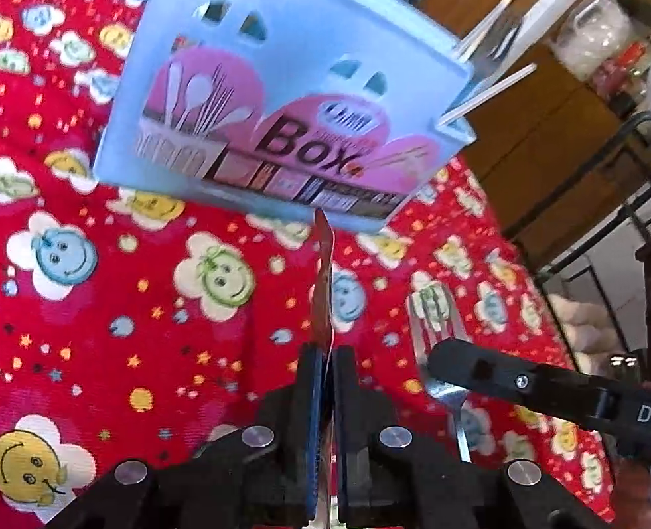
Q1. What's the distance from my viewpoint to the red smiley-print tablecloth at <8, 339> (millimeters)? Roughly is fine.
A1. 116

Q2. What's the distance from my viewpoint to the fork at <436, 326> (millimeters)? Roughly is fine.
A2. 260

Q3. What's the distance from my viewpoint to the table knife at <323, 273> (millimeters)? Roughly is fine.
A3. 152

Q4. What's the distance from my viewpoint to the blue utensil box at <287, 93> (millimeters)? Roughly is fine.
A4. 163

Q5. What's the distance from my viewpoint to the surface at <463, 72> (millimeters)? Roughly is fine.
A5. 171

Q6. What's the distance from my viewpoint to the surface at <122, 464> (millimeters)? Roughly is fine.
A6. 67

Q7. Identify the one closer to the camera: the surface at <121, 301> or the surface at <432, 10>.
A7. surface at <121, 301>

